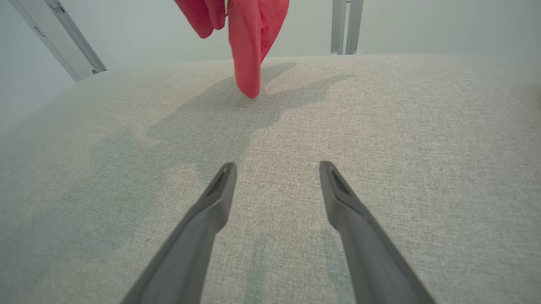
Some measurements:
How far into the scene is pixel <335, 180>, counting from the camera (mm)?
93 mm.
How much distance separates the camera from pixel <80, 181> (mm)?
224 mm.
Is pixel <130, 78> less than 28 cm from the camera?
No.
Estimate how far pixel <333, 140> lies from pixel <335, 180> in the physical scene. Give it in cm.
11.6 cm.
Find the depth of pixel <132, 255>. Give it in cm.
16.2 cm.
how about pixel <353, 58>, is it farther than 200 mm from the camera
Yes.
